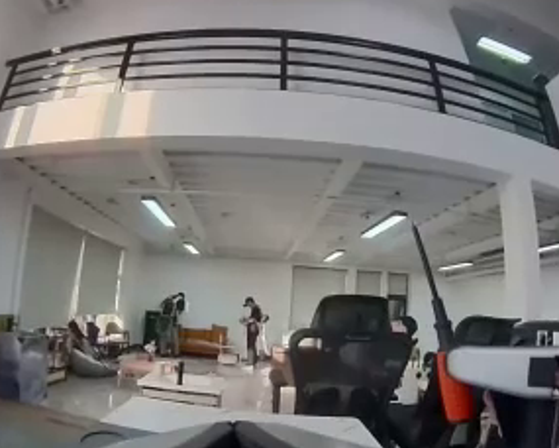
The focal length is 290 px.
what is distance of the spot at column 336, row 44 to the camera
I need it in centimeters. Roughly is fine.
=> Roughly 299cm.
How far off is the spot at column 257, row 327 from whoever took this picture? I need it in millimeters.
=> It's roughly 5859mm from the lens.
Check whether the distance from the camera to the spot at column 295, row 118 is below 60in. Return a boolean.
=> False
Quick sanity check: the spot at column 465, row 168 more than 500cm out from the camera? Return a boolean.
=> False
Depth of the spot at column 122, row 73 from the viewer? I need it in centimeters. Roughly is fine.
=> I'd say 264cm.
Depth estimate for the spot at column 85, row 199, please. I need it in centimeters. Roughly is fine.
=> About 429cm.
